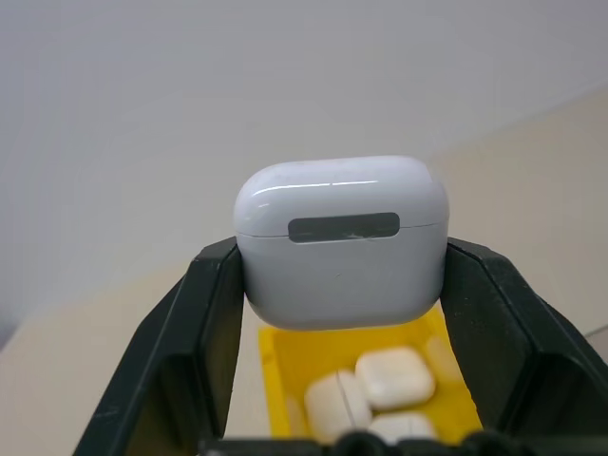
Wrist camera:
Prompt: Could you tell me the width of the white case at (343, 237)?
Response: 4.7 centimeters.

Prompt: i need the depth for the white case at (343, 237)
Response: 8.4 centimeters.

